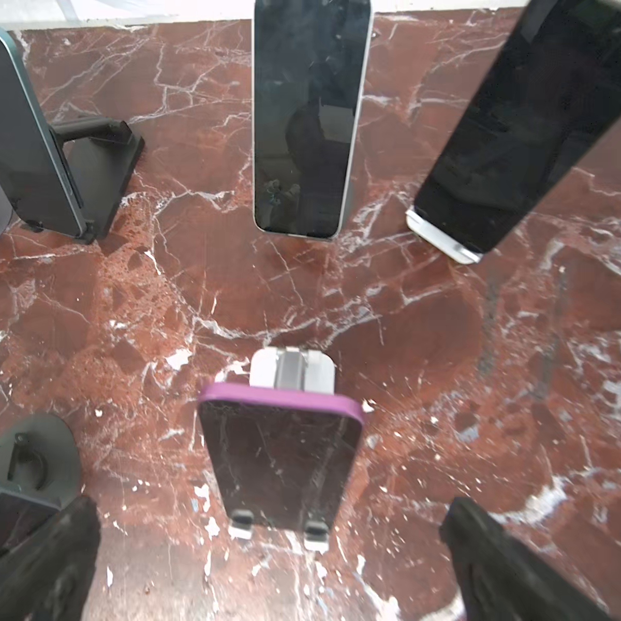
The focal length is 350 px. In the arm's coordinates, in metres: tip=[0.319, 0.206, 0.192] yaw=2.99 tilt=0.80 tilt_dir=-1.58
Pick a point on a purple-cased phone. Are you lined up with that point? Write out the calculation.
Purple-cased phone: at (280, 462)
Where the gripper would land if lowered vertically: (287, 477)
Gap right in the picture ≈ -0.003 m
Gap up in the picture ≈ 0.008 m
Picture right, in the arm's axes = (cos(yaw), sin(yaw)) = (cos(2.99), sin(2.99)) = (-0.989, 0.151)
Picture up, in the arm's axes = (-sin(yaw), cos(yaw)) = (-0.151, -0.989)
Move = gap right × picture right + gap up × picture up = -0.003 × (-0.989, 0.151) + 0.008 × (-0.151, -0.989) = (0.002, -0.008) m
Target = tip + move = (0.319, 0.206) + (0.002, -0.008) = (0.321, 0.198) m
Length of the move = √(0.002² + (-0.008)²) = 0.008 m
Lined up (within 0.02 m)? 0.008 < 0.02, so yes
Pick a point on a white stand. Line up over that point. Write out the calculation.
White stand: at (291, 368)
Where the gripper would land if lowered vertically: (287, 477)
Gap right in the picture ≈ -0.001 m
Gap up in the picture ≈ 0.062 m
Picture right, in the arm's axes = (cos(yaw), sin(yaw)) = (cos(2.99), sin(2.99)) = (-0.989, 0.151)
Picture up, in the arm's axes = (-sin(yaw), cos(yaw)) = (-0.151, -0.989)
Move = gap right × picture right + gap up × picture up = -0.001 × (-0.989, 0.151) + 0.062 × (-0.151, -0.989) = (-0.008, -0.061) m
Target = tip + move = (0.319, 0.206) + (-0.008, -0.061) = (0.311, 0.145) m
Length of the move = √((-0.008)² + (-0.061)²) = 0.062 m
Lined up to begin with (within 0.02 m)? 0.062 ≥ 0.02, so no
